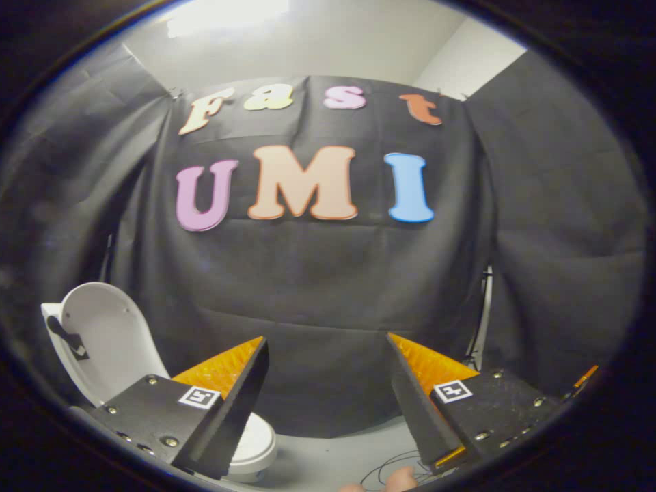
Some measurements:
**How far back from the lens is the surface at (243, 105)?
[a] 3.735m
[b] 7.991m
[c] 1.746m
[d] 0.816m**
d

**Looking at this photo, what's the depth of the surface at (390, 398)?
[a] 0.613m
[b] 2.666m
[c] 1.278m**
a

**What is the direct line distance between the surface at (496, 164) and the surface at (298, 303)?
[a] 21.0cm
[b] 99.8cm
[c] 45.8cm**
b

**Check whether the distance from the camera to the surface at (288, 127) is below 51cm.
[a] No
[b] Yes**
a

